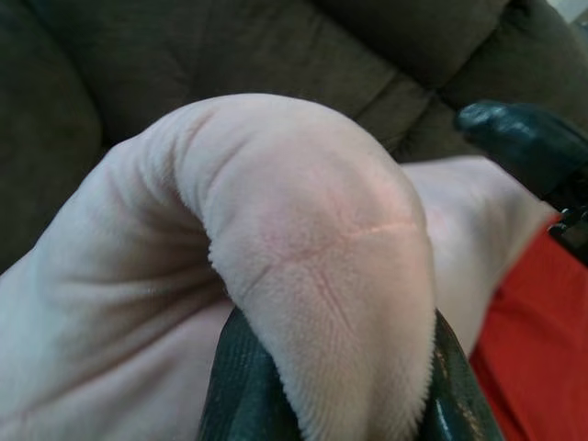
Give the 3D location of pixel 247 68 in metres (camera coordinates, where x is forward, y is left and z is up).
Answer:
(0.516, 0.069, 0.208)

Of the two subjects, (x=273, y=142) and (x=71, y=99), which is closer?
(x=273, y=142)

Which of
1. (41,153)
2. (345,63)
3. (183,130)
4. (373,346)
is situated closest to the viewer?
(373,346)

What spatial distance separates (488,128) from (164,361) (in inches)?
9.88

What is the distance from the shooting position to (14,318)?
101 mm

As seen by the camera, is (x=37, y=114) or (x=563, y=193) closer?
(x=563, y=193)

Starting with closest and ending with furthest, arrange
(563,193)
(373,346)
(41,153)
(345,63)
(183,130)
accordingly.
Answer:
1. (373,346)
2. (183,130)
3. (563,193)
4. (41,153)
5. (345,63)

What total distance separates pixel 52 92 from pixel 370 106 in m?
0.453

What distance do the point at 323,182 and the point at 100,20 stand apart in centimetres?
49.9

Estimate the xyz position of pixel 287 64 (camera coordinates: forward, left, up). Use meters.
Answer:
(0.534, 0.014, 0.220)

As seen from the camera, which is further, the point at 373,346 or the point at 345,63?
the point at 345,63

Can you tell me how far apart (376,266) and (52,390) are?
0.298ft

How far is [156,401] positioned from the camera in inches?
3.64

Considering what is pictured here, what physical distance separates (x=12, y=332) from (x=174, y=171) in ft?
0.221

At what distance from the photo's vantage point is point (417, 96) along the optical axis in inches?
25.78

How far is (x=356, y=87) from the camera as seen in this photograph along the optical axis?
596mm

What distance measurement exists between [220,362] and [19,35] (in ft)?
1.631

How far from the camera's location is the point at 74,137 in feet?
1.447

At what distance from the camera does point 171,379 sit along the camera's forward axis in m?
0.094

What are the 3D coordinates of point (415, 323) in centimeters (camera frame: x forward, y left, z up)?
(5.9, -1.9, -1.7)

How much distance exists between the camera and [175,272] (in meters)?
0.097

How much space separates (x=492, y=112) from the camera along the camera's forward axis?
0.253 metres

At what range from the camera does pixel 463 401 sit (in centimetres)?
5.5
